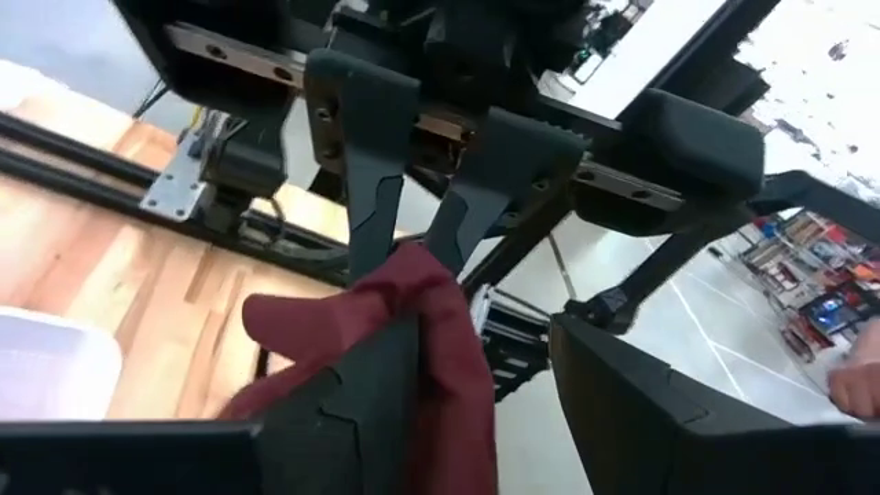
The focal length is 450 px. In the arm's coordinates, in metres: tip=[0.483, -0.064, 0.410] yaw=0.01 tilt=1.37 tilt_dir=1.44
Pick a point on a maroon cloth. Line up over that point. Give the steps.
Maroon cloth: pixel (451, 330)
Where the gripper would land: (480, 334)
Gap right in the picture ≈ -0.009 m
Gap up in the picture ≈ -0.003 m
Picture right, in the arm's axes = (cos(yaw), sin(yaw)) = (cos(0.01), sin(0.01)) = (1.000, 0.010)
Picture up, in the arm's axes = (-sin(yaw), cos(yaw)) = (-0.010, 1.000)
Move = gap right · picture right + gap up · picture up = -0.009 · (1.000, 0.010) + (-0.003) · (-0.010, 1.000) = (-0.009, -0.003) m
New position = tip + move = (0.483, -0.064) + (-0.009, -0.003) = (0.474, -0.067) m
Length of the move = √((-0.009)² + (-0.003)²) = 0.009 m
Lined up already (within 0.02 m)? 0.009 < 0.02, so yes
